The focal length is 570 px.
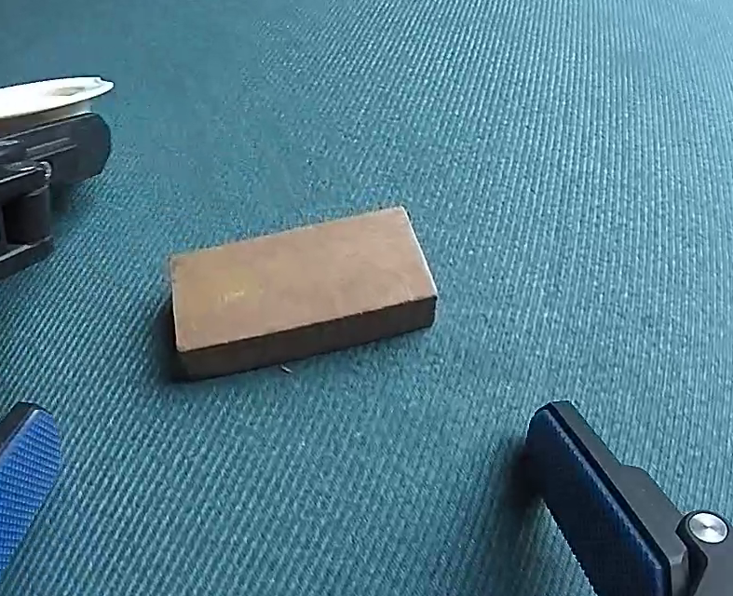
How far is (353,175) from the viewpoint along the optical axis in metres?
0.163

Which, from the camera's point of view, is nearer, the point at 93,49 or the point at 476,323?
the point at 476,323

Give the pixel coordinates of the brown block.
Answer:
(301, 289)

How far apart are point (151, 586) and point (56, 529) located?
2.7 cm

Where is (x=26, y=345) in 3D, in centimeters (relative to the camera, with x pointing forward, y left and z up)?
(13.8, 9.2, -1.5)

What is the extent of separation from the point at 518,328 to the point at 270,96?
11.3cm

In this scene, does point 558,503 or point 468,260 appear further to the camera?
point 468,260

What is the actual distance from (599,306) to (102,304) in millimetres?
130

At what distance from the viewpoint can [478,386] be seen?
0.128 meters

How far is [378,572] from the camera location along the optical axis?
10.8cm

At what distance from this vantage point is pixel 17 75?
20.8 centimetres

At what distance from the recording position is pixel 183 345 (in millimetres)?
121

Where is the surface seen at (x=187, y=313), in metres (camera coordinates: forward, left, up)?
(0.125, 0.040, -0.004)

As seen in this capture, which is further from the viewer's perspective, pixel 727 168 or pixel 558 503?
pixel 727 168

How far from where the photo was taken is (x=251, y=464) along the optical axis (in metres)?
0.121

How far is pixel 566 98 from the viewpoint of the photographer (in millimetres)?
176

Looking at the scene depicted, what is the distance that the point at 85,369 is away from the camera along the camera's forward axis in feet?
0.440
